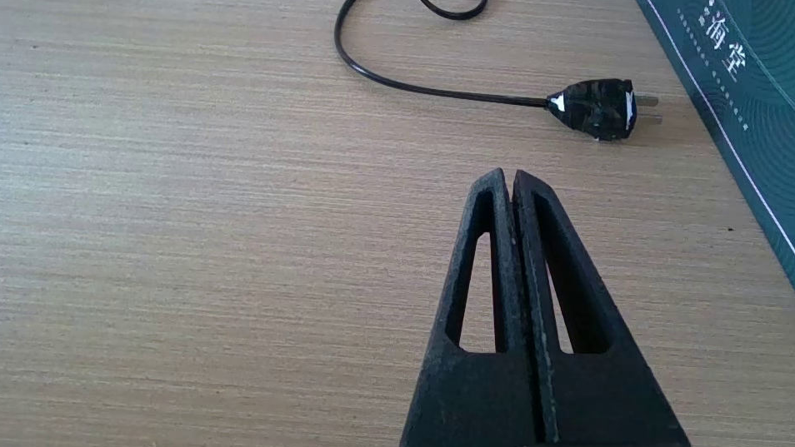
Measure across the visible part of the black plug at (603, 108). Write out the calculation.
True size ≈ 3.0 cm
Endpoints: (603, 79), (603, 140)
Size in pixels = 140 − 79 = 61 px
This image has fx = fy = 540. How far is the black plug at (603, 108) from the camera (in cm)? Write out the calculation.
Distance from the camera = focal length × true size / size in pixels = 540 × 3.0 / 61 = 26.6 cm
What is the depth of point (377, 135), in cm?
27.7
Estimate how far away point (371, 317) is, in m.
0.23
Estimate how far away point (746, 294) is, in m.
0.24
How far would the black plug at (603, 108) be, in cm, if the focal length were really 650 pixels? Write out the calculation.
Distance from the camera = focal length × true size / size in pixels = 650 × 3.0 / 61 = 32.0 cm
